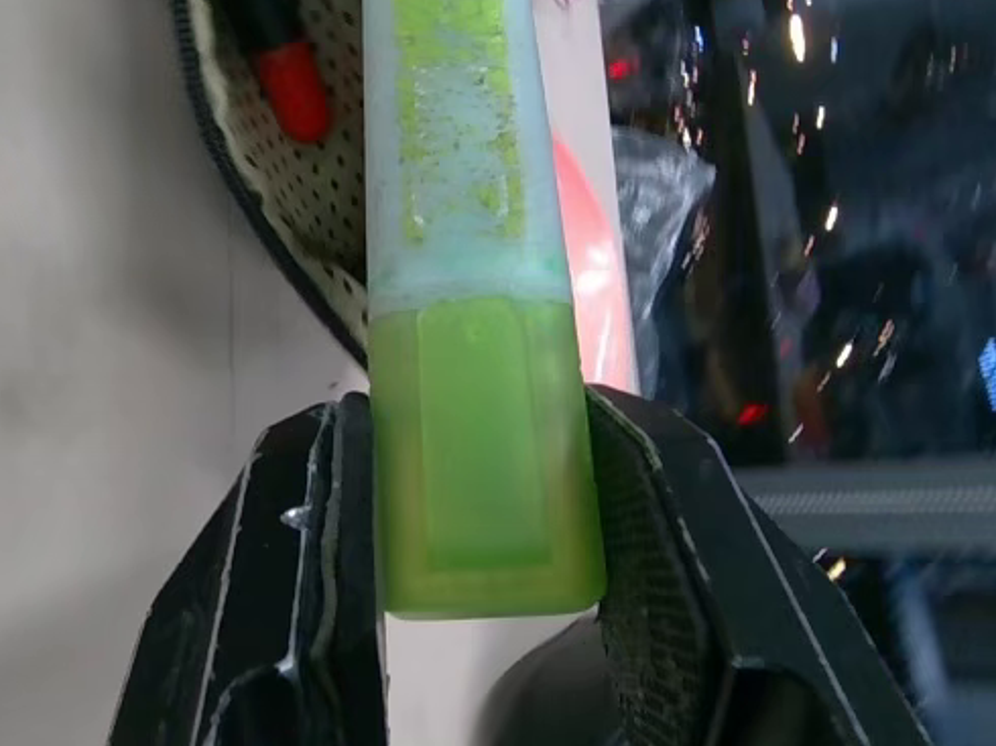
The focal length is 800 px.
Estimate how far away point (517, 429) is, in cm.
8.5
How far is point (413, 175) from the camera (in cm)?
10.1
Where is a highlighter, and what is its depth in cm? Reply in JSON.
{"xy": [486, 499], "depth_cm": 8.3}
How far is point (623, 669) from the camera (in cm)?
8.0
